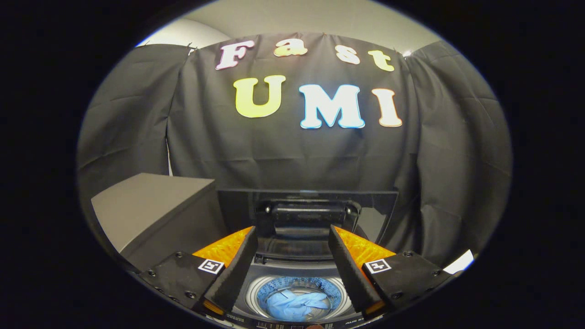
**Question:** How far does the point at column 301, row 159 lie from the point of view of this shot in cm? Round it.
**Answer:** 81 cm

**Question:** Of the point at column 206, row 129 and the lid @ column 304, row 214, which one is farther from the camera?
**Answer:** The point at column 206, row 129

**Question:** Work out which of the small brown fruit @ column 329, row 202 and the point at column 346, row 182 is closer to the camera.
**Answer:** I can't answer that: there isn't a small brown fruit in the photo.

